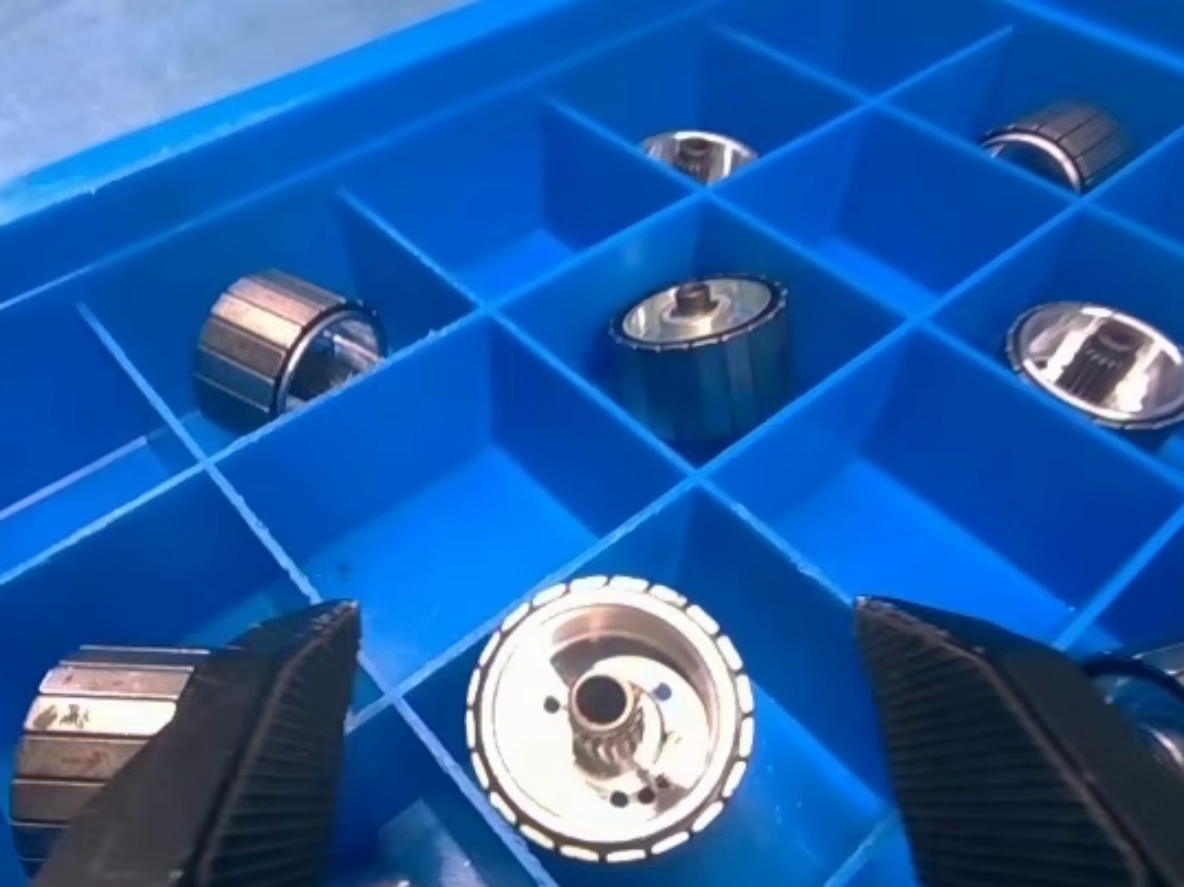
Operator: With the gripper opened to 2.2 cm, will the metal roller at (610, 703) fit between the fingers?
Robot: No
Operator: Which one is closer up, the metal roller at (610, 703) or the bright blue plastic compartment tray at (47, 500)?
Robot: The metal roller
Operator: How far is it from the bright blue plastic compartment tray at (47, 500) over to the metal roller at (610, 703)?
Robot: 12.3 cm
